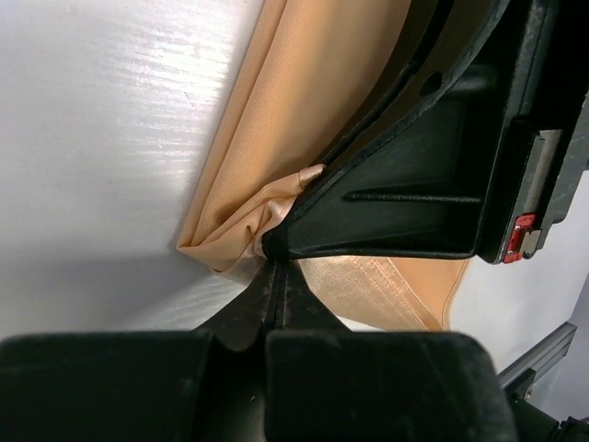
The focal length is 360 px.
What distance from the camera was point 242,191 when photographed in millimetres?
139

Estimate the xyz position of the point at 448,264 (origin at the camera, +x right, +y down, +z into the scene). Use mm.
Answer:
(116, 29, 274)

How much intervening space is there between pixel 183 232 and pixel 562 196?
5.32 inches

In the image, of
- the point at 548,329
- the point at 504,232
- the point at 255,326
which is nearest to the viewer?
the point at 255,326

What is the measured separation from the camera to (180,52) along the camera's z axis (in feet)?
0.380

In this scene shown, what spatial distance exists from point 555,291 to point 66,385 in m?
0.642

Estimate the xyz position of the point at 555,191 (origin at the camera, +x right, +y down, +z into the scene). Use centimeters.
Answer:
(8.7, -1.1, 12.0)

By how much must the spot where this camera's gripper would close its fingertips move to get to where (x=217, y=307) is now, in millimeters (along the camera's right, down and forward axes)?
(-29, 19, 7)

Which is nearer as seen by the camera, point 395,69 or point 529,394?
point 395,69

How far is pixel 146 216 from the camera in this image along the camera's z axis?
126 millimetres

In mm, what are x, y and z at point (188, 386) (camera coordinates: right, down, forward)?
(-10, 15, 34)

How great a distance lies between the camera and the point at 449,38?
0.108 m

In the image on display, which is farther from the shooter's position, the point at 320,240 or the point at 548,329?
the point at 548,329

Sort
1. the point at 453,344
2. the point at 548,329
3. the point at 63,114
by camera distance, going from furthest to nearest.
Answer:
1. the point at 548,329
2. the point at 63,114
3. the point at 453,344

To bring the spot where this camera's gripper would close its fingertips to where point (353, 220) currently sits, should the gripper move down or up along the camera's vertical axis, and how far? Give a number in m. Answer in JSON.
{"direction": "up", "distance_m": 0.018}

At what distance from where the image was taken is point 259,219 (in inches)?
5.32

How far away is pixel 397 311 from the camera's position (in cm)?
21.7

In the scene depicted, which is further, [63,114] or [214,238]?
[214,238]

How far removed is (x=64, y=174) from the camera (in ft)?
0.350

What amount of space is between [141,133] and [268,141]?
4.6cm

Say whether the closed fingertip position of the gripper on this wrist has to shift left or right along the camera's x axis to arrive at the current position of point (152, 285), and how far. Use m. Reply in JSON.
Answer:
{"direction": "left", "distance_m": 0.049}

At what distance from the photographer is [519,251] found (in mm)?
128

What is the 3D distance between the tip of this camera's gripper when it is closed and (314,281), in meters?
0.025

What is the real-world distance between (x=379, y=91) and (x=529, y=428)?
54.2 cm

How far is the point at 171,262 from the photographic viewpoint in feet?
0.448

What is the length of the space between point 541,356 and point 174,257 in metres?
0.683

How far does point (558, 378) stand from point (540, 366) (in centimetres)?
17.8
